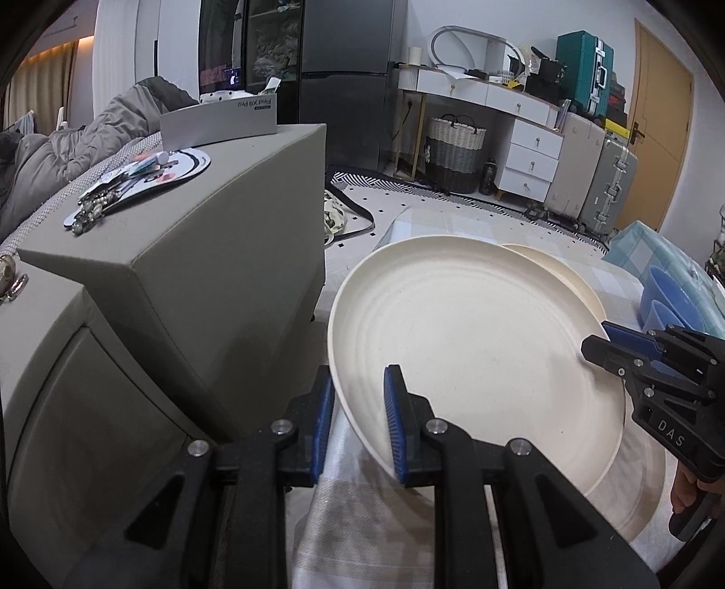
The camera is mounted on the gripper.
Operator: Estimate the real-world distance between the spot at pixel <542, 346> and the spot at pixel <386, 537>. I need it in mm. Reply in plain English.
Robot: A string stretched from the spot at pixel <542, 346> to the spot at pixel <386, 537> would measure 169 millimeters.
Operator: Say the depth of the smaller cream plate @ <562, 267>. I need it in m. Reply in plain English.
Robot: The smaller cream plate @ <562, 267> has a depth from the camera of 0.336 meters.
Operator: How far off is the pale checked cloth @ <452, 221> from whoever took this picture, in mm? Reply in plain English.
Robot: The distance from the camera to the pale checked cloth @ <452, 221> is 447 millimeters.
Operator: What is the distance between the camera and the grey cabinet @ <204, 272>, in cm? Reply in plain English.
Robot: Looking through the camera, the grey cabinet @ <204, 272> is about 18.8 centimeters away.
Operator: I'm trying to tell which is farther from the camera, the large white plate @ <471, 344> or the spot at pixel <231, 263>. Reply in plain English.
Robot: Looking at the large white plate @ <471, 344> and the spot at pixel <231, 263>, the one further back is the spot at pixel <231, 263>.
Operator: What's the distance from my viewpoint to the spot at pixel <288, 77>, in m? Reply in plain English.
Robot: Measured from the camera, the spot at pixel <288, 77> is 1.243 meters away.
